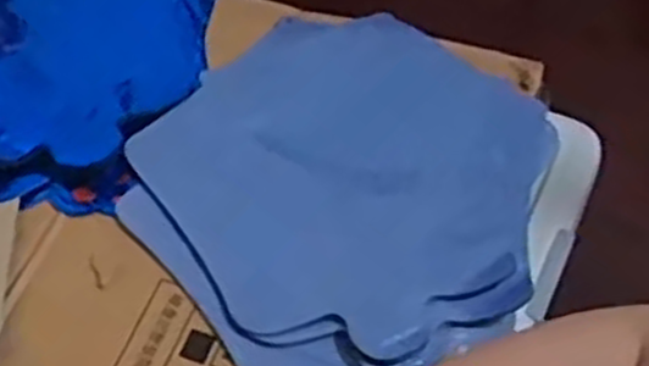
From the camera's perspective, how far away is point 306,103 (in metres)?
0.632

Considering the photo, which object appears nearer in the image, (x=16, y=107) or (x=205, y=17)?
(x=16, y=107)

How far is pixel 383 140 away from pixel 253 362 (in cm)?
17.1

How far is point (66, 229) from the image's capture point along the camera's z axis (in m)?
0.574

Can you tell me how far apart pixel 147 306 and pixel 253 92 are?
0.542 ft

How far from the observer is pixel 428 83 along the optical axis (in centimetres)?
64.5

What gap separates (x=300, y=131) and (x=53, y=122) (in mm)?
159

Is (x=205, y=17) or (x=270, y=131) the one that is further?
(x=205, y=17)

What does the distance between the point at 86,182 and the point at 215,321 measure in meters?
0.125

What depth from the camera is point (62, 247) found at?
1.859 feet

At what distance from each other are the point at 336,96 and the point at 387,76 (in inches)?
1.49

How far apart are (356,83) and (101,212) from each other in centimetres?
18.5

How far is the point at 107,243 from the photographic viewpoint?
57.2 cm

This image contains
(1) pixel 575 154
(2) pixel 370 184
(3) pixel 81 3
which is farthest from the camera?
(1) pixel 575 154

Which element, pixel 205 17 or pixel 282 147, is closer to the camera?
pixel 282 147

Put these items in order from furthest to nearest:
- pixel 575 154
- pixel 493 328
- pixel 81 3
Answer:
pixel 575 154 → pixel 81 3 → pixel 493 328

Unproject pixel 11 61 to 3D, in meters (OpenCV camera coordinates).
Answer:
(-0.213, -0.083, 0.654)

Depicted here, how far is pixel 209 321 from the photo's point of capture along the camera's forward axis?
0.544 meters

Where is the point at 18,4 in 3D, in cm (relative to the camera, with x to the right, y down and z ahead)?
(-21.8, -12.8, 68.7)

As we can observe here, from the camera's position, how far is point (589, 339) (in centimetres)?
46.2

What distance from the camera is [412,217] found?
597 millimetres

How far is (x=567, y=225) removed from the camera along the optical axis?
1.127m

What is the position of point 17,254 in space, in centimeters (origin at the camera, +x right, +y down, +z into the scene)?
(-17.9, 4.1, 55.6)
